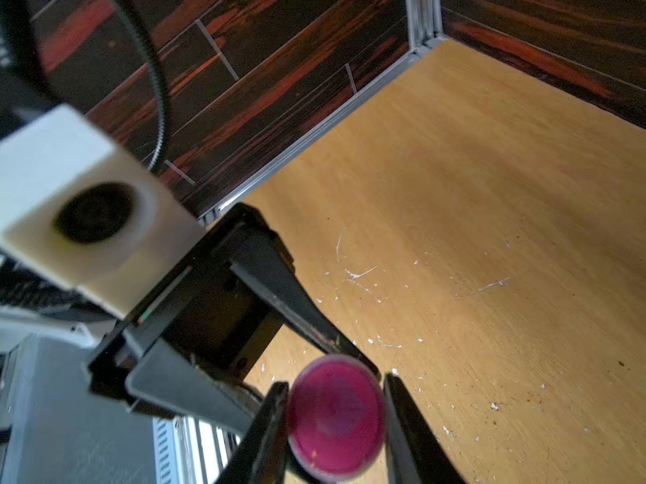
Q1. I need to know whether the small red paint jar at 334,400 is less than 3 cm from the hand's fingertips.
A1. Yes.

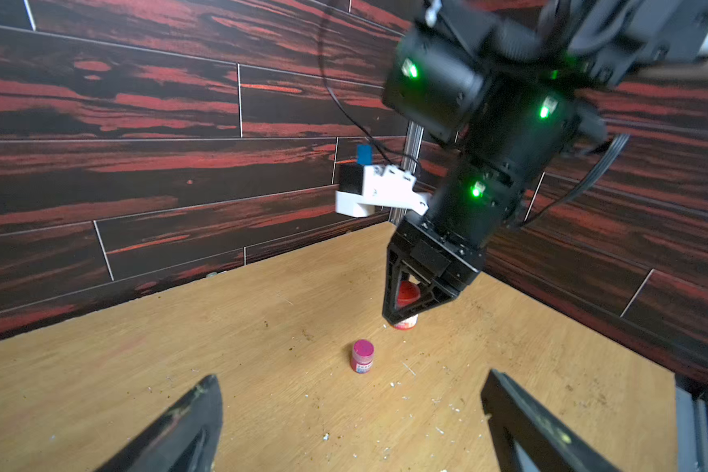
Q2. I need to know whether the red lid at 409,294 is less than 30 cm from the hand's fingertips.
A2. Yes.

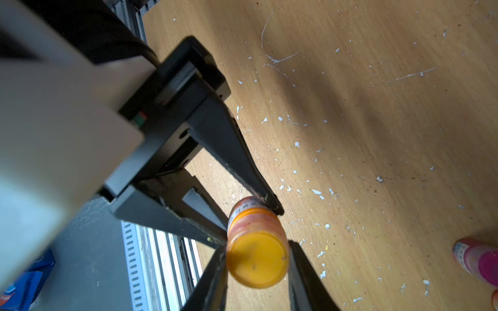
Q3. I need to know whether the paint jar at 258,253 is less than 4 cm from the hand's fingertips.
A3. Yes.

